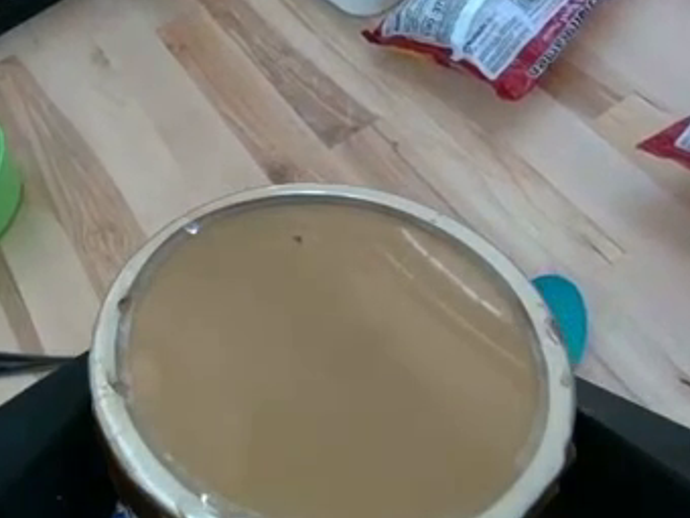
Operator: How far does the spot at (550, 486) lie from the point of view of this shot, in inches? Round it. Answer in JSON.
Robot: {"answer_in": 3}
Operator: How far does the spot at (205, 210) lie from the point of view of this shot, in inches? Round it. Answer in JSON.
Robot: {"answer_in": 4}
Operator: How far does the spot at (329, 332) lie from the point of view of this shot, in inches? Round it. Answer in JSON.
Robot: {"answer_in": 3}
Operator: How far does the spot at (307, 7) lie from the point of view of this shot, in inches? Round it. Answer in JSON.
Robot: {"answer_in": 20}
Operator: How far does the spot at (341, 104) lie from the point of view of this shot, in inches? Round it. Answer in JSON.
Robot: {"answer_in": 18}
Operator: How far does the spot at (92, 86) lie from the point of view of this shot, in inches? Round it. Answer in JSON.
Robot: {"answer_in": 19}
